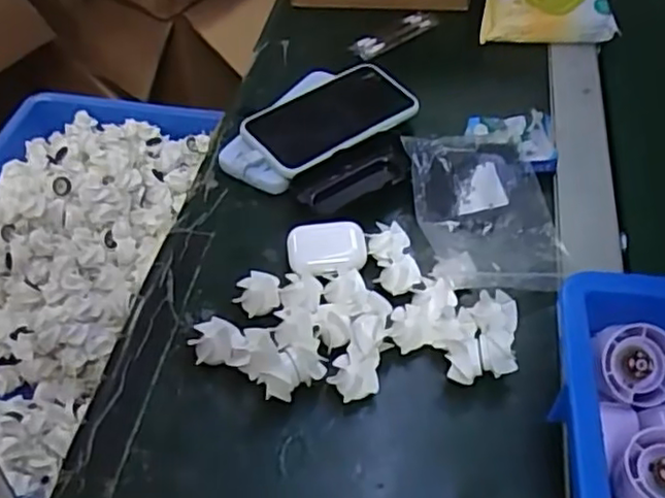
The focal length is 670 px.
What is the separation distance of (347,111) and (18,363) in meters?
0.448

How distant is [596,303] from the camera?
406mm

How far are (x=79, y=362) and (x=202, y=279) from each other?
0.277 meters

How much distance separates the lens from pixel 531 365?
1.500 feet

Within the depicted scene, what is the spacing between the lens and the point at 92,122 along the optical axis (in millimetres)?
946

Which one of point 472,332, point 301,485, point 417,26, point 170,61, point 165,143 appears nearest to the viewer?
point 301,485

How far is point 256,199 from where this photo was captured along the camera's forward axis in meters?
0.567

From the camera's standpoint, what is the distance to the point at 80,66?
1.465 meters

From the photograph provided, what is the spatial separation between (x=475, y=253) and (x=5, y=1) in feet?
3.364

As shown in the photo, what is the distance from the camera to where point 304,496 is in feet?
1.323

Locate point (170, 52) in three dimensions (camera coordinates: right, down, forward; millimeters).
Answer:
(-338, -412, 1407)

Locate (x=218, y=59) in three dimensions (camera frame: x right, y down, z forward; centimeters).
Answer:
(-24.1, -39.9, 141.4)

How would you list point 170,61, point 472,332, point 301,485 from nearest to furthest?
point 301,485 < point 472,332 < point 170,61

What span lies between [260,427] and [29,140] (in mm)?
679

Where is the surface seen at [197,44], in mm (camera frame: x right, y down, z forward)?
(-281, -426, 1401)

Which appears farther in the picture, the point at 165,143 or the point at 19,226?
the point at 165,143

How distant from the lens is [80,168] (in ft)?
2.775

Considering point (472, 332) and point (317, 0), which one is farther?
point (317, 0)

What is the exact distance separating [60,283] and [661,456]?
610 millimetres

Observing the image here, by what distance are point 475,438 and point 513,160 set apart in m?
0.247

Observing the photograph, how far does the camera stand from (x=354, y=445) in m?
0.426

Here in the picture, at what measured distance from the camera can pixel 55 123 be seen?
0.949 meters

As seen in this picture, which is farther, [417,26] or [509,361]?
[417,26]
